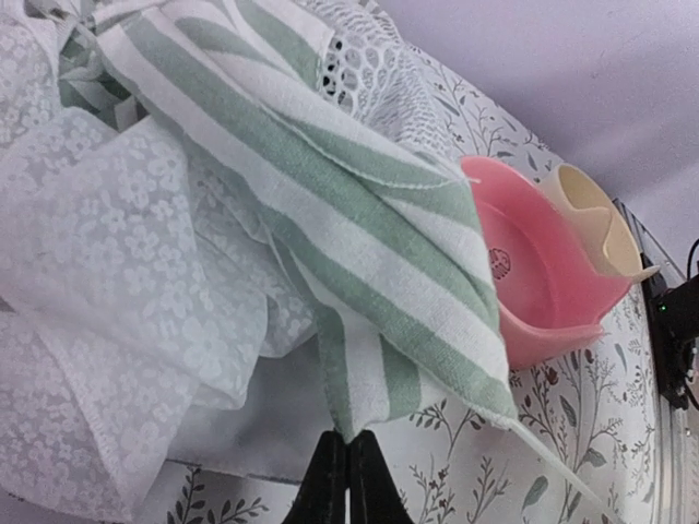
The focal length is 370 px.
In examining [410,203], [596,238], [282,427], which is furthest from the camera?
[596,238]

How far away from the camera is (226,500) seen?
0.341ft

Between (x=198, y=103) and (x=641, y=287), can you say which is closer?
(x=198, y=103)

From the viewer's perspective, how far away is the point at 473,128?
32.8 centimetres

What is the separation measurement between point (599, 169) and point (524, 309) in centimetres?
38.4

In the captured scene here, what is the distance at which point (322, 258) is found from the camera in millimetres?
80

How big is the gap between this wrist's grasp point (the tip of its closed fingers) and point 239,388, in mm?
34

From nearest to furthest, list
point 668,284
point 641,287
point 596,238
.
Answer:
point 596,238, point 641,287, point 668,284

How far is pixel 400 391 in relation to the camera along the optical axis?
0.085 meters

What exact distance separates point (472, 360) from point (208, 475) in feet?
0.312

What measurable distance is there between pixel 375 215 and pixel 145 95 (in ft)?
0.226

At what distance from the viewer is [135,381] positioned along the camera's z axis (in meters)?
0.083

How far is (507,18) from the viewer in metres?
0.359

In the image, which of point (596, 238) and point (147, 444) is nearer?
point (147, 444)

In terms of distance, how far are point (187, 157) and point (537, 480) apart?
21.3 centimetres

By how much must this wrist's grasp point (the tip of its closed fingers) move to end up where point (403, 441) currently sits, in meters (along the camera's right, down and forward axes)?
(0.024, 0.025, 0.048)

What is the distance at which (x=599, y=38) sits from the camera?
327 millimetres

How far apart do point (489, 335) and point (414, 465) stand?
0.091m

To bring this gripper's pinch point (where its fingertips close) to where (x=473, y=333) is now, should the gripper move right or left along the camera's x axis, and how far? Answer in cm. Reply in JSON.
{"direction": "right", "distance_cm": 2.8}

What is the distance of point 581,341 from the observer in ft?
0.508

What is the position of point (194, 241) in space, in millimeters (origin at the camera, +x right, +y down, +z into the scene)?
(-40, -4, 92)

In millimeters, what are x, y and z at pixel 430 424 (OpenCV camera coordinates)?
(38, 74, 151)

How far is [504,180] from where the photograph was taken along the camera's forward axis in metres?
0.226

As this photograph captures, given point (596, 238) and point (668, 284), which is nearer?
point (596, 238)

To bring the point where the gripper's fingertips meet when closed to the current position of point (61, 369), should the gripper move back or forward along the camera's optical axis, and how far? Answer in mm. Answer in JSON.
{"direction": "back", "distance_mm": 20}

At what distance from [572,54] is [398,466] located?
1.571 ft

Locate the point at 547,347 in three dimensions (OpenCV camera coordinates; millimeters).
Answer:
(96, 43, 157)
